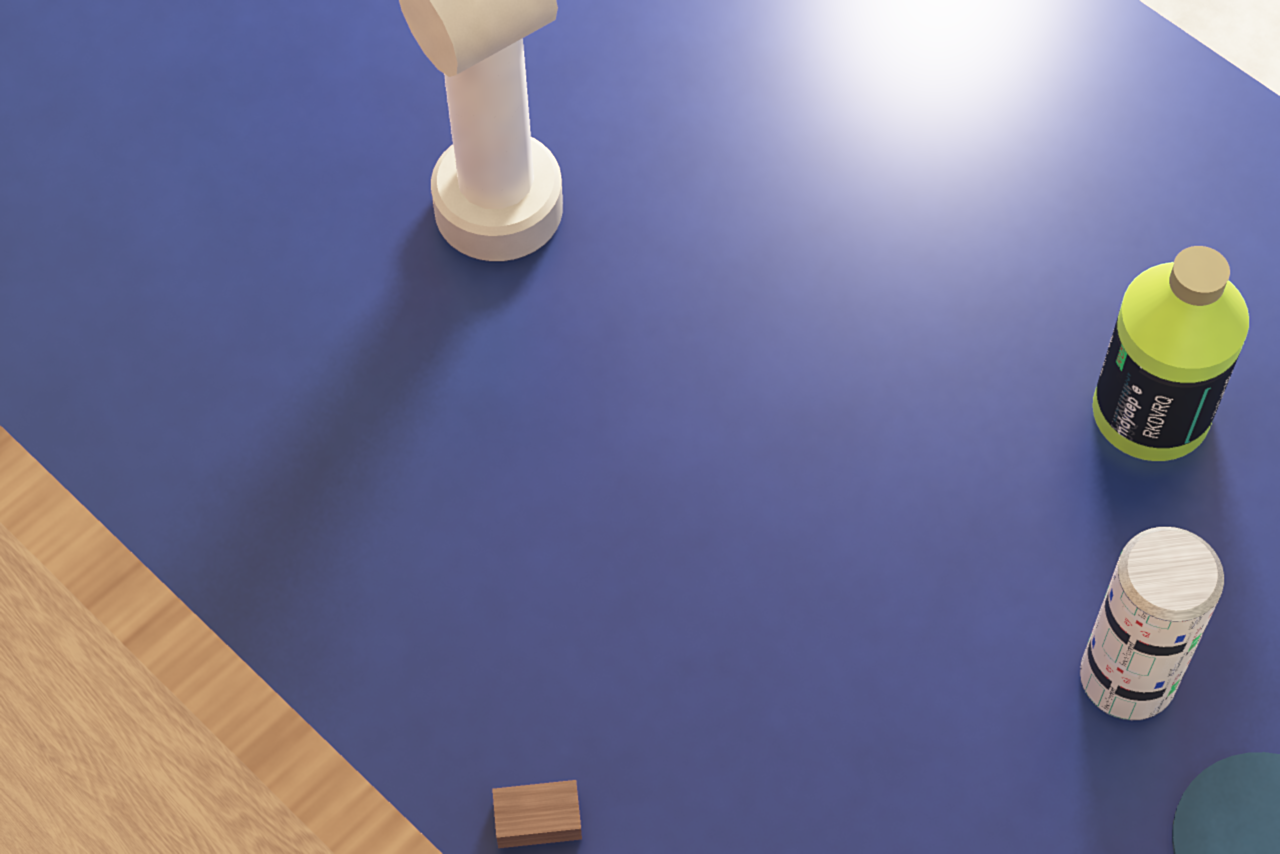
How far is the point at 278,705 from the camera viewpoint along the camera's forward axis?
650 millimetres

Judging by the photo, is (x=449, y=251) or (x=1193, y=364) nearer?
(x=1193, y=364)

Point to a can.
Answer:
(1151, 622)

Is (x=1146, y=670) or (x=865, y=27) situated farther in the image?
(x=865, y=27)

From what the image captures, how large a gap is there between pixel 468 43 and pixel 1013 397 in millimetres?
387

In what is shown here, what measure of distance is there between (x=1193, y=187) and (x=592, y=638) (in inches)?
18.94

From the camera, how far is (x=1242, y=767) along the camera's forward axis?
1.272m

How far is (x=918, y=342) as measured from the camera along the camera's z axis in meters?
1.414

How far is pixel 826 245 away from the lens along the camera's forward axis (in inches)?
57.06

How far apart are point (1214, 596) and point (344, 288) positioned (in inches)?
21.99

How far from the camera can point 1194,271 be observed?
1260 mm

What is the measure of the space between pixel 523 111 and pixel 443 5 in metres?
0.121

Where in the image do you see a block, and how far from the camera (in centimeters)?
(537,814), 124.9 centimeters

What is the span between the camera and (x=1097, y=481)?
136.5 cm

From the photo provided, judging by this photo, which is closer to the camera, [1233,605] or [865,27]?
[1233,605]

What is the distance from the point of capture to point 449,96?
1347 millimetres

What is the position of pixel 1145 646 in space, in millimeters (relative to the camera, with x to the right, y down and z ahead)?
(259, 112, 1208)

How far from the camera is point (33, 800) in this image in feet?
4.117

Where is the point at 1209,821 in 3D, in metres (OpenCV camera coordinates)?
(0.303, 0.210, 1.257)
